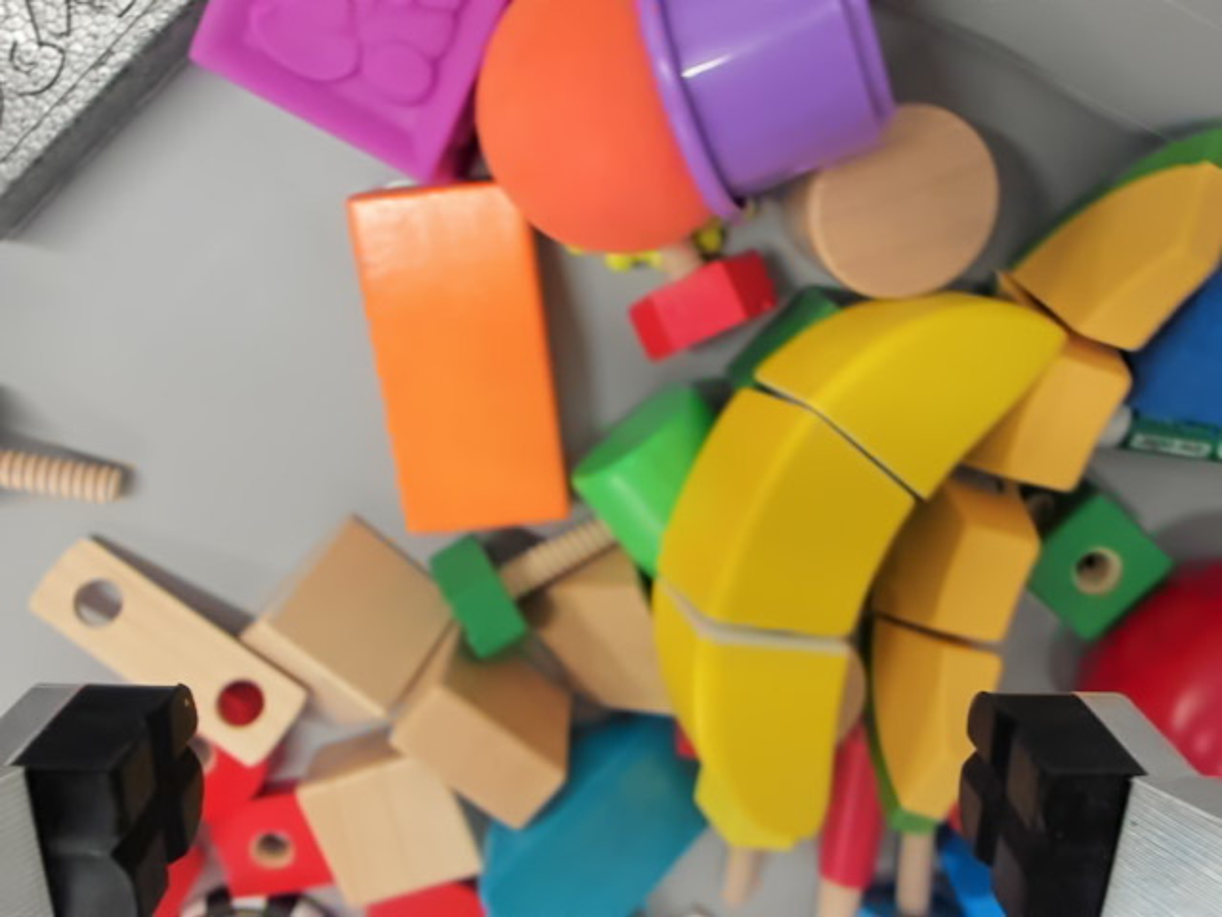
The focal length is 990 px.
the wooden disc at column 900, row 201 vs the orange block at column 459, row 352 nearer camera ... the wooden disc
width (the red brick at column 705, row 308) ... 0.6 in
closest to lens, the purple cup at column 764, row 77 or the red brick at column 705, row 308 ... the purple cup
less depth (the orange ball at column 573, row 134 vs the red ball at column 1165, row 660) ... the orange ball
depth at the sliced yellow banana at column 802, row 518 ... 8.4 in
